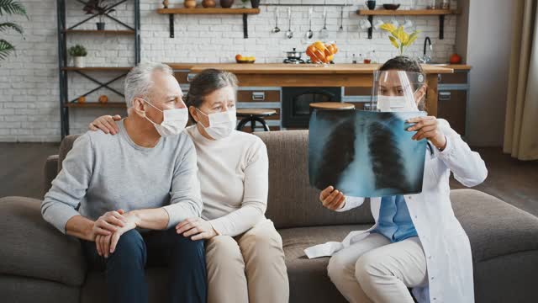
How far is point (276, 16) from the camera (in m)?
7.414
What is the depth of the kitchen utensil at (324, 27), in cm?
743.4
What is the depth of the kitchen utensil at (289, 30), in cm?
741.4
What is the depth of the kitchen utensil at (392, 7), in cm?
728.9
